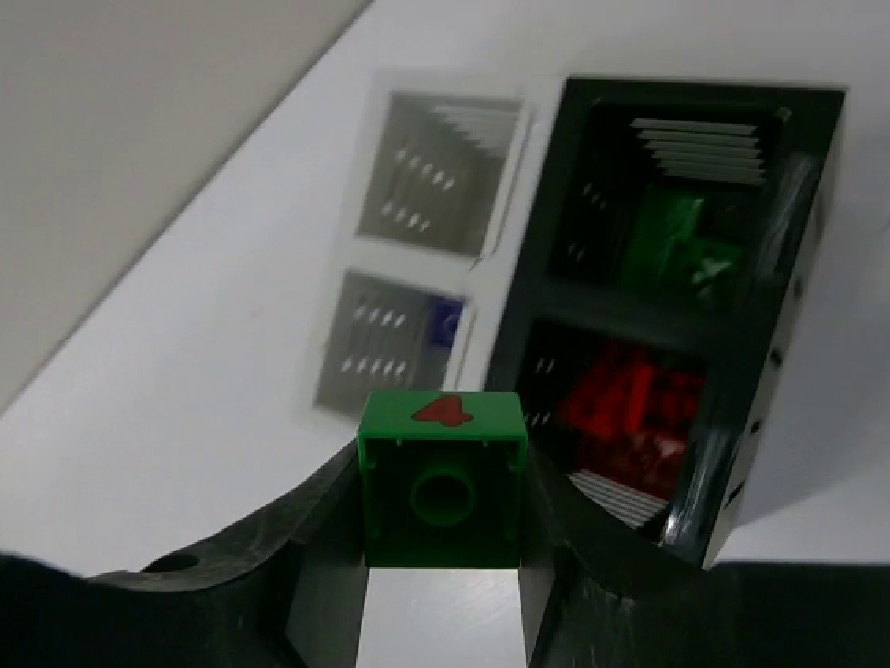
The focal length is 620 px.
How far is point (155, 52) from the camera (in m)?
0.442
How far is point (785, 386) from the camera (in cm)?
33.1
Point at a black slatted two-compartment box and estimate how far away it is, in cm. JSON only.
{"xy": [684, 192], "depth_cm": 32.4}
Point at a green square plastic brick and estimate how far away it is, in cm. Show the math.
Location: (440, 456)
Endpoints: (440, 565), (443, 392)
Apparent size = √((443 - 440)² + (565 - 392)²) = 173 px
Real size ≈ 3.7 cm
Distance from the camera = focal length × real size / apparent size = 620 × 3.7 / 173 = 13.3 cm
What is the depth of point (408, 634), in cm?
43.7
